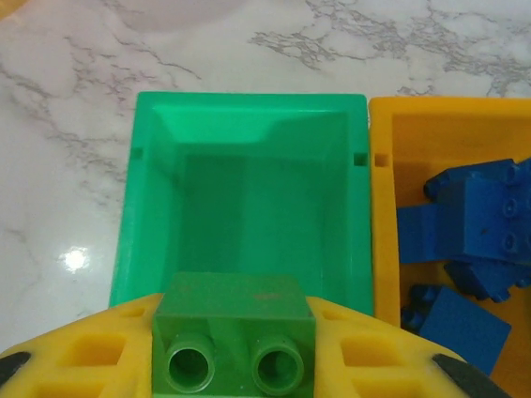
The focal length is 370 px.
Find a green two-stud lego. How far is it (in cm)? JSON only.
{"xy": [235, 334], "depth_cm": 6.9}
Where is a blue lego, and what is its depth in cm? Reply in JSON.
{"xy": [440, 315], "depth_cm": 19.6}
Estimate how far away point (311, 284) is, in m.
0.24
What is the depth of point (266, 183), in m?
0.26
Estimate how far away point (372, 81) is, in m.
0.27
